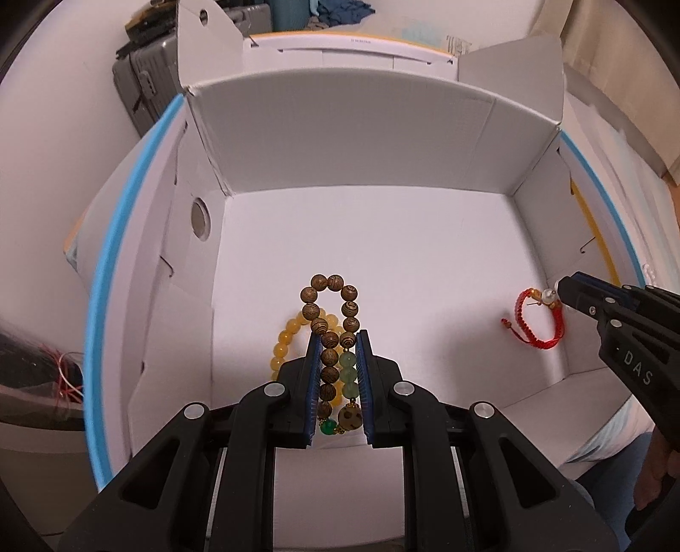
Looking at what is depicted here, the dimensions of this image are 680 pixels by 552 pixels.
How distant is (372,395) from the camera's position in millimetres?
74

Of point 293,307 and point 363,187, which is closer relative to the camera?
point 293,307

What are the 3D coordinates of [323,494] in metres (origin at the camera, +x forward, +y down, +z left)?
(0.141, 0.156, 0.011)

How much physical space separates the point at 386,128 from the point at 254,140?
0.106 meters

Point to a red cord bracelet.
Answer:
(538, 319)

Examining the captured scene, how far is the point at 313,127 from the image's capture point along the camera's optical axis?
0.583 ft

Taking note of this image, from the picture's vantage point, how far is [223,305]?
0.191 meters

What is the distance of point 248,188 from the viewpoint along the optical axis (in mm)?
228

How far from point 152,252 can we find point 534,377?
0.302 m

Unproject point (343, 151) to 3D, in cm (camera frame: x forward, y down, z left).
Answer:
(20.3, -10.8, -0.4)

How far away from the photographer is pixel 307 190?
0.237 meters

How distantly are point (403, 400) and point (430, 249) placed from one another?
17.6 centimetres

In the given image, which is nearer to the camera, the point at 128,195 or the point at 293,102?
the point at 128,195

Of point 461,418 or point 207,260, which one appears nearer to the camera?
point 461,418

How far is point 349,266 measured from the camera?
8.24 inches

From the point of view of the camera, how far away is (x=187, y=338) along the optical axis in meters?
0.143

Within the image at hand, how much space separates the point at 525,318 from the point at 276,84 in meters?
0.283

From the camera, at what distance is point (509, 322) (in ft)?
0.637
